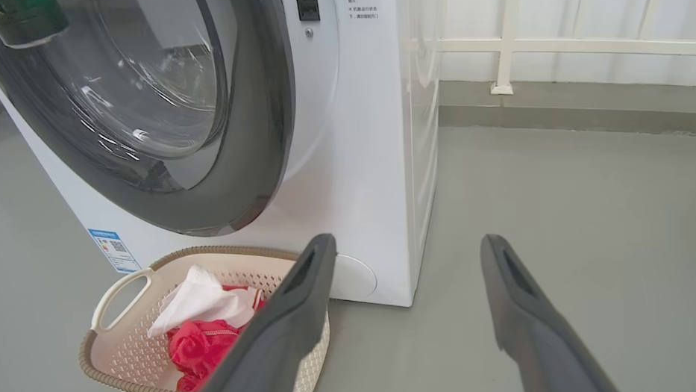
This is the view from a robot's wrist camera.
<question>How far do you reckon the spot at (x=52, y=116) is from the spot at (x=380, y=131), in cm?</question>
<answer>44.4 cm</answer>
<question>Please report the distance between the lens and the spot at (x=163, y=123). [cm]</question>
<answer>54.5 cm</answer>
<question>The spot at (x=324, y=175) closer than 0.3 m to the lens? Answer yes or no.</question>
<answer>No</answer>
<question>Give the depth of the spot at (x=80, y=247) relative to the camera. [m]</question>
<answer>0.919 m</answer>
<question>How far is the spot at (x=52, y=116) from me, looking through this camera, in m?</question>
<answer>0.538 m</answer>
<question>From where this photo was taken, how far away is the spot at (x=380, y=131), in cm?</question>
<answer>43.3 cm</answer>
